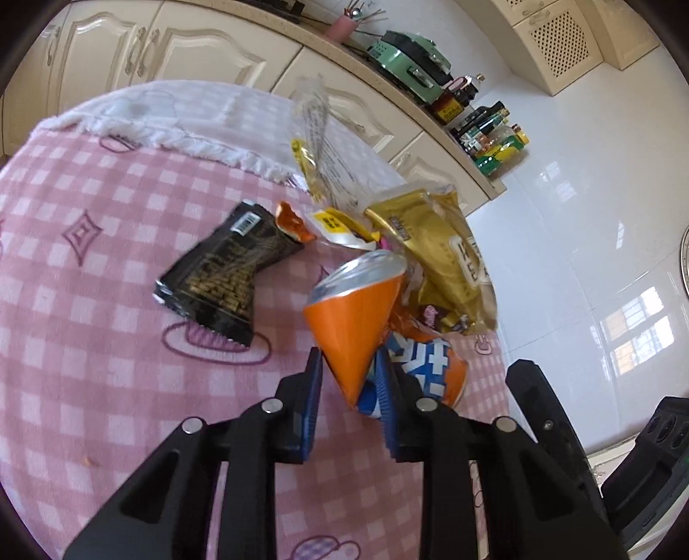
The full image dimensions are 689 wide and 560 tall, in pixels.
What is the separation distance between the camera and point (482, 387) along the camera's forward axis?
0.25m

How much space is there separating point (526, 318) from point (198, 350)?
84.3 centimetres

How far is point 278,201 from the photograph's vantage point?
0.18m

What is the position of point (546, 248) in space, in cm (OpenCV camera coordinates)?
(63.1, -12.8, 66.1)

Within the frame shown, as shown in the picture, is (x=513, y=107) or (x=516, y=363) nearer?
(x=516, y=363)

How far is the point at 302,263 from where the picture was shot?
17.1cm

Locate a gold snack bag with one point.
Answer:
(448,267)

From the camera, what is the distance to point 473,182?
80.0 centimetres

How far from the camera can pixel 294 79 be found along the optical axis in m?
0.48

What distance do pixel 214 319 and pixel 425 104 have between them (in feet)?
2.96

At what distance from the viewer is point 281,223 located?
0.16 metres

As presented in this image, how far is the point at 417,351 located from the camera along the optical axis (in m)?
0.13

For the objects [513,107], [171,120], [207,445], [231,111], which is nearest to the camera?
[207,445]

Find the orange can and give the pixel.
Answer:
[358,319]

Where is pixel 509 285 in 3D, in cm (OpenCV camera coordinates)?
(52.8, -1.1, 75.0)

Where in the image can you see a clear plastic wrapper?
[323,147]

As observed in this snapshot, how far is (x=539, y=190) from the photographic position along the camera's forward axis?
0.70 meters

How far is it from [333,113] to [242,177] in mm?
555

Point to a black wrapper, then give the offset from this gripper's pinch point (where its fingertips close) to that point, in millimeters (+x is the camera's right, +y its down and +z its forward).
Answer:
(224, 272), offset (-58, -43, -13)

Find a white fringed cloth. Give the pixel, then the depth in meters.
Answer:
(185,116), 0.156 meters

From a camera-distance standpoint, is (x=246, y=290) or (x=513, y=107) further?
(x=513, y=107)

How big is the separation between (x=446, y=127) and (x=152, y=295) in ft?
3.75
